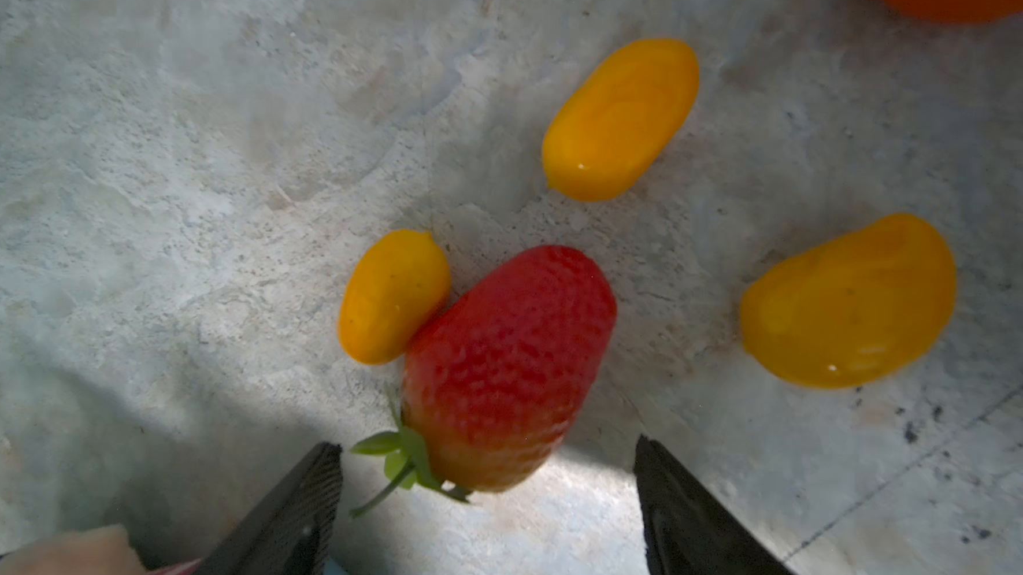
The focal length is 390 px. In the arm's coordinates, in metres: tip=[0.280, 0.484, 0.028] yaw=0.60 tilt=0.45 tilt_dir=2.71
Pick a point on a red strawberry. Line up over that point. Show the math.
Red strawberry: at (505, 368)
Spot straight below the gripper: (480, 464)
Error right in the picture ~ 0.007 m
Error up in the picture ~ 0.027 m
Picture right, in the arm's axes = (cos(yaw), sin(yaw)) = (cos(0.60), sin(0.60)) = (0.825, 0.565)
Picture up, in the arm's axes = (-sin(yaw), cos(yaw)) = (-0.565, 0.825)
Move = error right * picture right + error up * picture up = 0.007 * (0.825, 0.565) + 0.027 * (-0.565, 0.825) = (-0.009, 0.026) m
Target = tip + move = (0.280, 0.484) + (-0.009, 0.026) = (0.271, 0.510) m
Distance to move = sqrt((-0.009)**2 + 0.026**2) = 0.028 m
Lined up before moving (within 0.02 m)? 0.028 >= 0.02, so no
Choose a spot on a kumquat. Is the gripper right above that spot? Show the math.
Kumquat: at (395, 296)
Spot straight below the gripper: (480, 464)
Error right in the picture ~ -0.021 m
Error up in the picture ~ 0.039 m
Picture right, in the arm's axes = (cos(yaw), sin(yaw)) = (cos(0.60), sin(0.60)) = (0.825, 0.565)
Picture up, in the arm's axes = (-sin(yaw), cos(yaw)) = (-0.565, 0.825)
Move = error right * picture right + error up * picture up = -0.021 * (0.825, 0.565) + 0.039 * (-0.565, 0.825) = (-0.039, 0.020) m
Target = tip + move = (0.280, 0.484) + (-0.039, 0.020) = (0.241, 0.504) m
Distance to move = sqrt((-0.039)**2 + 0.020**2) = 0.044 m
Lined up (within 0.02 m)? 0.044 >= 0.02, so no
